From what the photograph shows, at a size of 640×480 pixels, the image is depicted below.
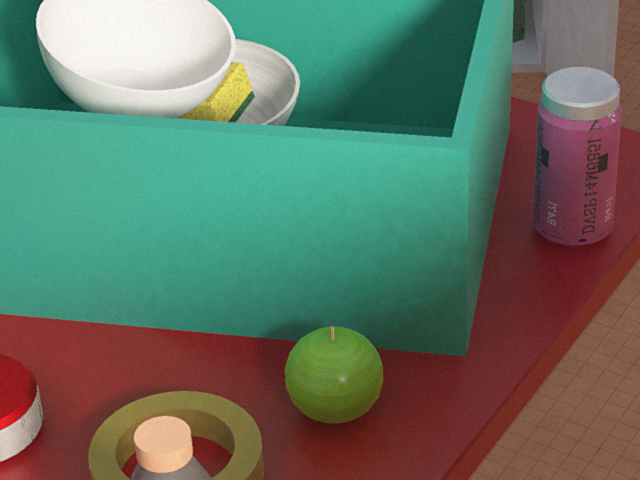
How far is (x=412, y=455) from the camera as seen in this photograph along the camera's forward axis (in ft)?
3.64

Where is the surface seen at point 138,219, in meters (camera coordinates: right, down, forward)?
(-0.124, -0.014, 1.174)

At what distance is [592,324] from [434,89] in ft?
3.04

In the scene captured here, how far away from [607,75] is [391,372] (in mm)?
271

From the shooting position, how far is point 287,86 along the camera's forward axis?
134.6cm

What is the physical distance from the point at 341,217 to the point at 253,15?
314 mm

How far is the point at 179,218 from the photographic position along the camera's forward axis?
3.827 ft

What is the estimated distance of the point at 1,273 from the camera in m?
1.23

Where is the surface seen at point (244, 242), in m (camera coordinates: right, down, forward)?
(-0.051, 0.002, 1.168)

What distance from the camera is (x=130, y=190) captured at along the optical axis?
1.16 m

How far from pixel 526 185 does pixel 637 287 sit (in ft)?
3.30

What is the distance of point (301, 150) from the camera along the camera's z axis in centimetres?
111.5

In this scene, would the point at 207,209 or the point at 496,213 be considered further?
the point at 496,213

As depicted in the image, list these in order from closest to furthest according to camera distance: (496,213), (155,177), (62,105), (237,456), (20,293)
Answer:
1. (237,456)
2. (155,177)
3. (20,293)
4. (496,213)
5. (62,105)

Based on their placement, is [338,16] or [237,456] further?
[338,16]

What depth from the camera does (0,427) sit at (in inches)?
43.32

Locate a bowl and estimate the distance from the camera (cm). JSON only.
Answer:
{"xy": [135, 53], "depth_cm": 130.5}

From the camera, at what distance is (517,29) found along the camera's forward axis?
9.295 feet
